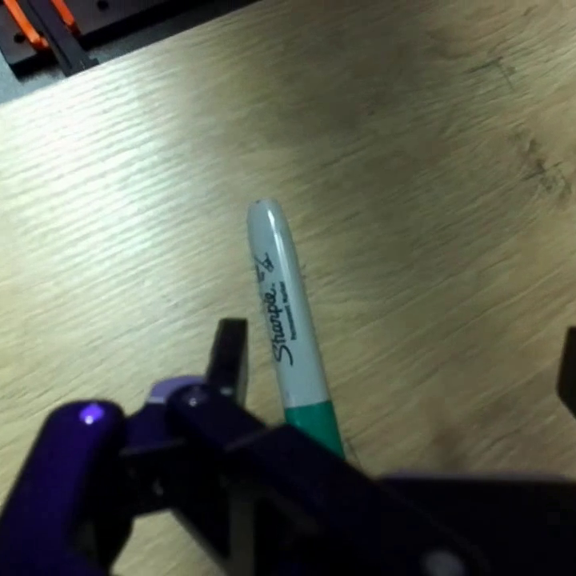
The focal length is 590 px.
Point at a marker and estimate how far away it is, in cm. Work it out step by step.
Pixel: (286, 319)
Edge pixels: (270, 336), (314, 326)
Size in the image = sqrt((314 - 270)^2 + (336 - 326)^2) = 45 px
Physical size ≈ 1.9 cm
Depth = focal length * physical size / size in the image = 590 * 1.9 / 45 = 24.9 cm
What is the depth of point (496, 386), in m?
0.271
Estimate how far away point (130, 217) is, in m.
0.263
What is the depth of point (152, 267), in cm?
26.0
